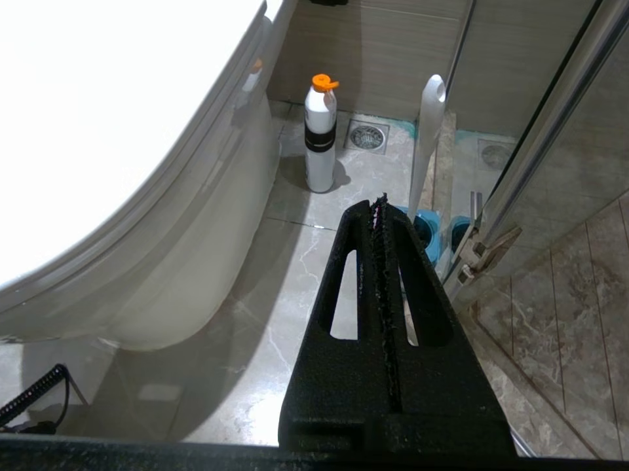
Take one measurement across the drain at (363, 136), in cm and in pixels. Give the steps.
Real span ≈ 7.8 cm
Edge pixels: (350, 134), (383, 140)
Span in the image = √((383 - 350)² + (140 - 134)²) = 34 px
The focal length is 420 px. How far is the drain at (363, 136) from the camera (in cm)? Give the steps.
Distance = focal length · real span / span in the image = 420 · 7.8 / 34 = 96.4 cm
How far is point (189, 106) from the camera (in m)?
0.407
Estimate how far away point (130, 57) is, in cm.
44.6
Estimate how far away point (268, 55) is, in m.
0.551
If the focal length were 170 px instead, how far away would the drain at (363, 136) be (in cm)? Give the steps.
Distance = focal length · real span / span in the image = 170 · 7.8 / 34 = 39.0 cm
